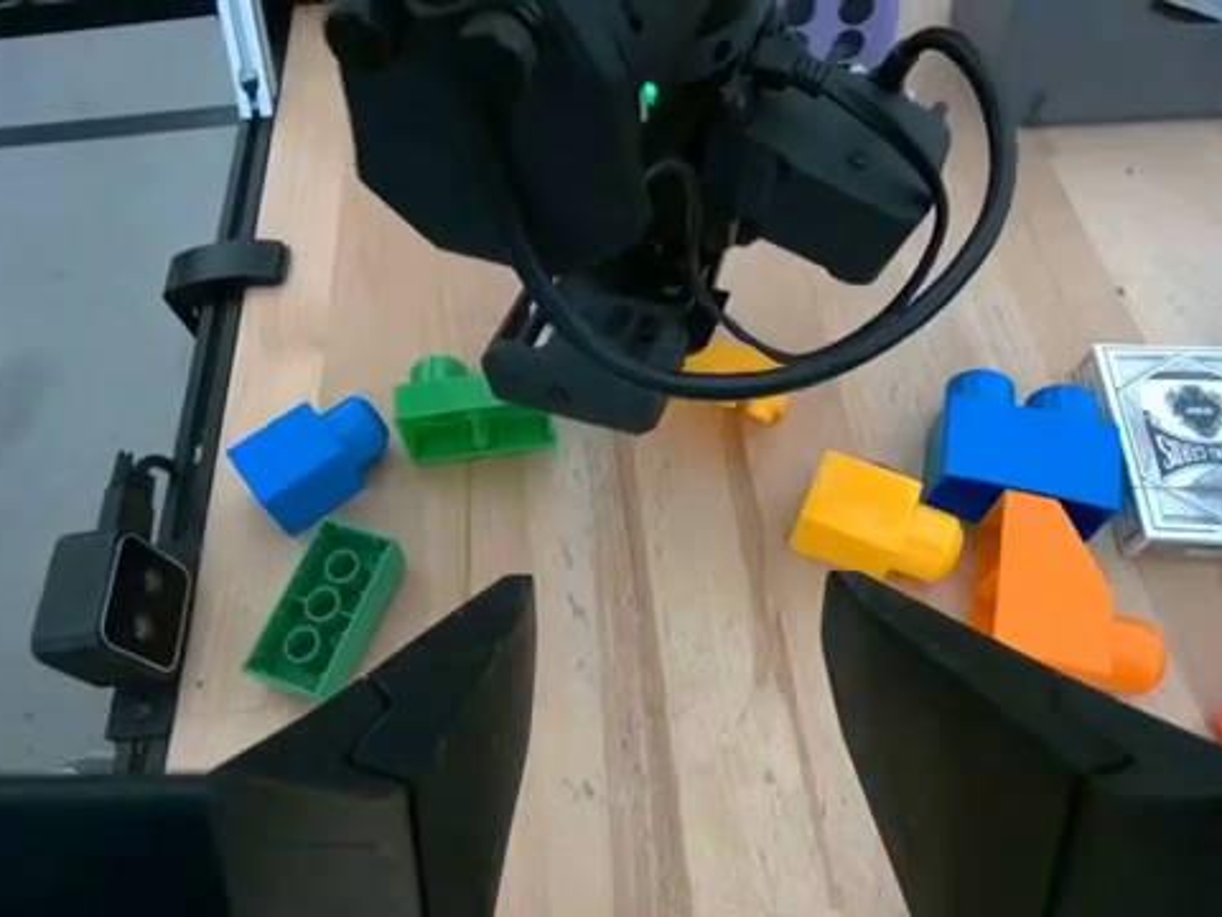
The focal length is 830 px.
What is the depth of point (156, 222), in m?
1.647
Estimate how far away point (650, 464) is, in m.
0.349
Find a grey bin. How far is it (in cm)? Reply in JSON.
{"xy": [1093, 59], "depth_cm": 40.2}
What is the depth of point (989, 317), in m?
0.378
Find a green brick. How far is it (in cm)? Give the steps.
Pixel: (347, 576)
Edge pixels: (288, 688), (372, 534)
Size in pixels = √((372 − 288)² + (688 − 534)²) = 175 px
True size ≈ 6.4 cm
Distance from the camera = focal length × true size / size in pixels = 830 × 6.4 / 175 = 30.4 cm
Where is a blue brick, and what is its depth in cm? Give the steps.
Pixel: (301, 459)
Edge pixels: (254, 497), (377, 415)
Size in pixels = √((377 − 254)² + (497 − 415)²) = 148 px
True size ≈ 5.8 cm
Distance from the camera = focal length × true size / size in pixels = 830 × 5.8 / 148 = 32.5 cm
